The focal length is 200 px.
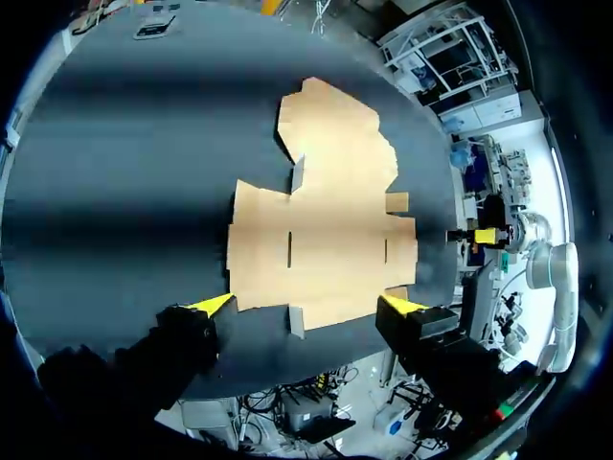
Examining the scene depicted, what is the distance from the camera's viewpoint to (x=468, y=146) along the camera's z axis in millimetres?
2718

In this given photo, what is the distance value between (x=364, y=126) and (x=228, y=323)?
15.13 inches

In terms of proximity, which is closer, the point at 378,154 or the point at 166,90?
the point at 166,90

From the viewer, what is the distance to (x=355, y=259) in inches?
11.95

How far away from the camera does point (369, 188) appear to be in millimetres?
334

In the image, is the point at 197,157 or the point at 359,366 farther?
the point at 359,366

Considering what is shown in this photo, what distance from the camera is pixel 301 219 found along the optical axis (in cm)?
25.8

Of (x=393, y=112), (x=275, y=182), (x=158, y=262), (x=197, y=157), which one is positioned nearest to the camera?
(x=158, y=262)

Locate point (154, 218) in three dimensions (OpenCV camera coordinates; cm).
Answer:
(-15.9, -0.6, 16.6)

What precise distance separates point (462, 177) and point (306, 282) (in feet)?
14.735

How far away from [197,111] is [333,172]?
21.0 centimetres

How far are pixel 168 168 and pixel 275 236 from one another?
15.0 centimetres

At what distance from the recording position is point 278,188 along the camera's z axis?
0.808 feet

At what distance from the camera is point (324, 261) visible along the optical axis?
27.2 cm

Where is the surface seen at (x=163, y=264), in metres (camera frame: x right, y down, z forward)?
(-0.150, 0.041, 0.168)

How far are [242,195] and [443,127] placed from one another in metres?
4.259

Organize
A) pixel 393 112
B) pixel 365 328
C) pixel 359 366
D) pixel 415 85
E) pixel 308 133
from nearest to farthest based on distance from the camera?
pixel 308 133 → pixel 365 328 → pixel 393 112 → pixel 359 366 → pixel 415 85

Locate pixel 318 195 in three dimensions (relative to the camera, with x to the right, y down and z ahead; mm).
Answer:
(14, -41, 277)

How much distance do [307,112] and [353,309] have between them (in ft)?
1.028

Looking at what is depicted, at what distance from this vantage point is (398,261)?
1.189 ft

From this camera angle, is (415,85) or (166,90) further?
(415,85)

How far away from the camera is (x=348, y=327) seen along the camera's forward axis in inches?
11.36

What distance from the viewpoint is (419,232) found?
423 mm
